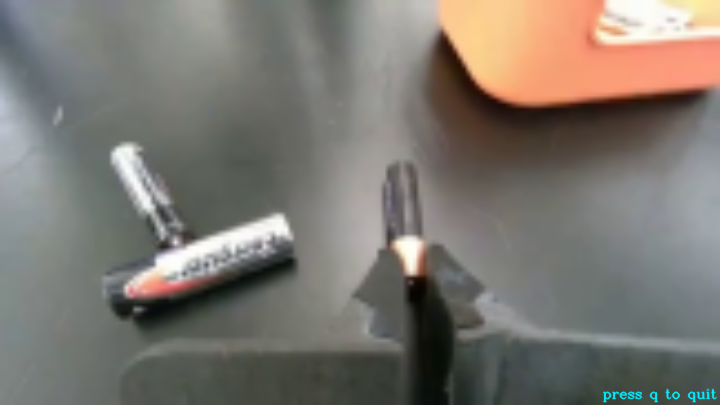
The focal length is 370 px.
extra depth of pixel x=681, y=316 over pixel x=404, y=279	2.5 cm.
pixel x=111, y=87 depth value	15.2 cm.
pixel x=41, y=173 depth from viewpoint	12.5 cm.
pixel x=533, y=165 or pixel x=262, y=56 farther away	Pixel x=262, y=56.
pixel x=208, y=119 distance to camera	14.5 cm.
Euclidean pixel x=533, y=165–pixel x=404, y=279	8.7 cm.
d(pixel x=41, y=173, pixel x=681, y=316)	21.2 cm.
